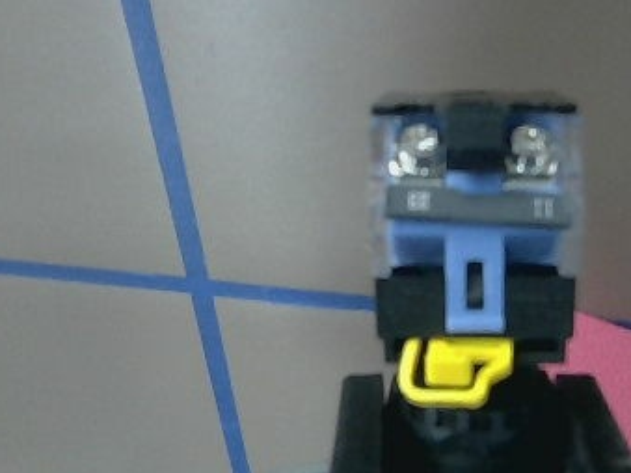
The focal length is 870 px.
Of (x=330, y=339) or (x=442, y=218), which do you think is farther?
(x=330, y=339)

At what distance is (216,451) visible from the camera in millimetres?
451

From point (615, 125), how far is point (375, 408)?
6.75 inches

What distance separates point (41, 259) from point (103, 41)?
120 millimetres

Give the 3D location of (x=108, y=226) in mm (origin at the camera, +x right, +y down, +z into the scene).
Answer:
(-82, -4, 359)

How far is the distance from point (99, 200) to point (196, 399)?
0.122 meters

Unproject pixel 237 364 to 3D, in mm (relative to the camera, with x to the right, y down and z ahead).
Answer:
(-35, 57, 400)

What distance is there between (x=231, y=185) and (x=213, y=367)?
11.1 centimetres

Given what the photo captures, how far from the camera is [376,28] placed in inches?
10.67

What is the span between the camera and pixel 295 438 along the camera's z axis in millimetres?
430

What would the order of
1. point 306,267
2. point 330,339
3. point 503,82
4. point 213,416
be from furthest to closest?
point 213,416, point 330,339, point 306,267, point 503,82

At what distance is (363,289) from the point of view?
350 mm

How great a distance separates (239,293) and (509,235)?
0.251 meters

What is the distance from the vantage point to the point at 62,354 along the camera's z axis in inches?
16.69

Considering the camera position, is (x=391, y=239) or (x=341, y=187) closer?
(x=391, y=239)

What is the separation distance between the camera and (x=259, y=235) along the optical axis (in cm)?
34.3

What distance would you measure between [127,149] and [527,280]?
0.751ft

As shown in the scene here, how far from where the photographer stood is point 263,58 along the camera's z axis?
0.945 feet

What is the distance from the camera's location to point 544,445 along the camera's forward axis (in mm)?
135

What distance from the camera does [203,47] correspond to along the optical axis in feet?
0.954

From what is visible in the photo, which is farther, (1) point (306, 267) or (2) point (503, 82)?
(1) point (306, 267)

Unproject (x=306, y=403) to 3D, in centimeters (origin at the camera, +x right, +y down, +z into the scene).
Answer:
(-0.4, 7.7, 40.9)

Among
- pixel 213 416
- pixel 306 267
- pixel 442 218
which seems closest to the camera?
pixel 442 218
